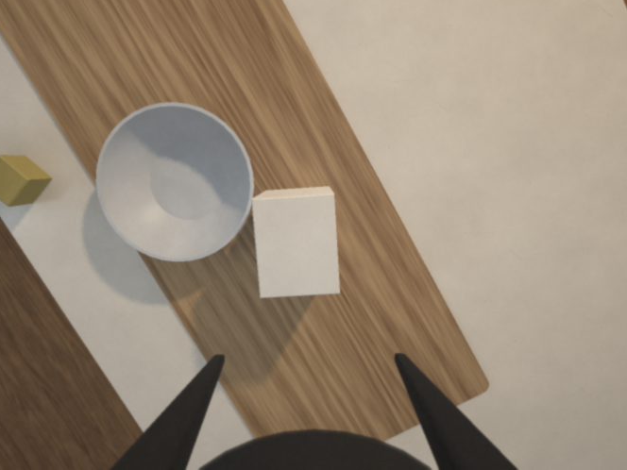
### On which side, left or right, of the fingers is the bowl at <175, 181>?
It's left for the bowl at <175, 181>.

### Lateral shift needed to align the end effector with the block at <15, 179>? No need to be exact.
That's 25 centimetres left.

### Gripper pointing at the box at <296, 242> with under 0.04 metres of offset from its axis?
Yes

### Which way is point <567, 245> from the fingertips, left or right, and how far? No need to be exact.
It comes to 25 centimetres right.

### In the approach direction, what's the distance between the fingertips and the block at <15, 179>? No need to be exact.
Approximately 18 centimetres.

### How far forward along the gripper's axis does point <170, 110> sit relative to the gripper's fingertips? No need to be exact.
Point <170, 110> is 18 centimetres ahead.

